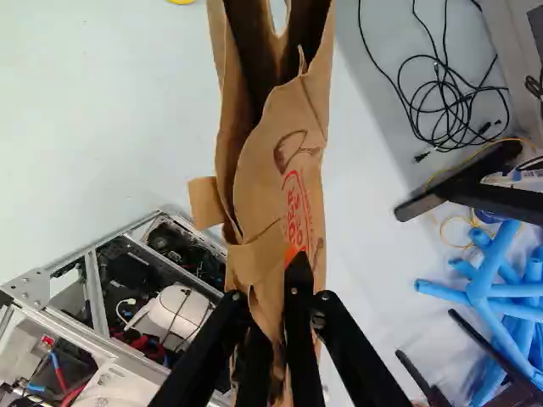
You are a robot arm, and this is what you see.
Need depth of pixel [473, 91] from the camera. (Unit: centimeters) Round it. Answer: 75
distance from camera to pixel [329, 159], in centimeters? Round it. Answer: 79
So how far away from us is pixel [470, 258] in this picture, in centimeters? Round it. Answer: 96
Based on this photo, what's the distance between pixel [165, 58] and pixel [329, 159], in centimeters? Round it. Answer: 67
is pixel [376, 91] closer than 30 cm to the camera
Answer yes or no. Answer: No.
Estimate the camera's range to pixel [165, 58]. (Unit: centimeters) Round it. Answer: 67
